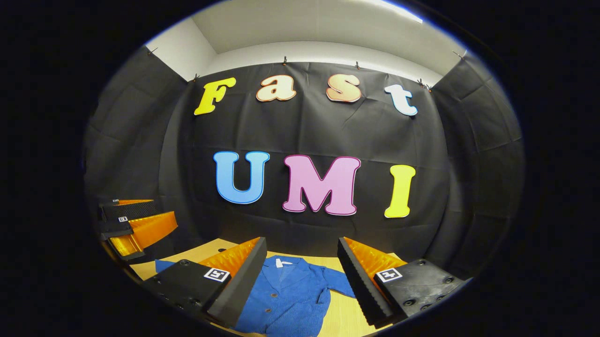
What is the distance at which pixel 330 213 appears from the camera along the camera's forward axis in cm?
70.0

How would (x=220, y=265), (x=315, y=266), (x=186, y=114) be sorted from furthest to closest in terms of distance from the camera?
1. (x=186, y=114)
2. (x=315, y=266)
3. (x=220, y=265)

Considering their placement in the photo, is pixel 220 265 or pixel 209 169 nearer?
pixel 220 265

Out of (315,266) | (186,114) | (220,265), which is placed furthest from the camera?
(186,114)

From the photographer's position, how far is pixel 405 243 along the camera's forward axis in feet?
2.10

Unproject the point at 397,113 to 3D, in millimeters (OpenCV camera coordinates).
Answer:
(557, -391, 672)

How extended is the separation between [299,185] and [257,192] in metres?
0.22

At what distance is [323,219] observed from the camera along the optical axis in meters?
0.71

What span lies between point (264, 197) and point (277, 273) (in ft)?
1.44

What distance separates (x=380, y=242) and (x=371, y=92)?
0.99 meters

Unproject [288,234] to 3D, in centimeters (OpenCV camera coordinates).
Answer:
(-6.8, 37.9, 73.6)

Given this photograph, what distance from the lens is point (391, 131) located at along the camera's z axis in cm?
67.2

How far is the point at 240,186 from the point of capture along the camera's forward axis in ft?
2.46

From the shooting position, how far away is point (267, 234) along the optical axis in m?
0.75

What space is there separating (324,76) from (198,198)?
3.818ft

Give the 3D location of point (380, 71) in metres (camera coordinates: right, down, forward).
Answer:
(0.564, -0.817, 0.710)

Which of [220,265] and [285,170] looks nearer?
[220,265]

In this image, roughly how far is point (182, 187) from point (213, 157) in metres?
0.31

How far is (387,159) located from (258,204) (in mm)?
722

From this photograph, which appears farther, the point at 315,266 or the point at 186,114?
the point at 186,114

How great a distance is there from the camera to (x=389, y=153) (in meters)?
0.67

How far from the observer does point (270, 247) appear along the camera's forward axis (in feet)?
2.47

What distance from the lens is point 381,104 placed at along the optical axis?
685mm
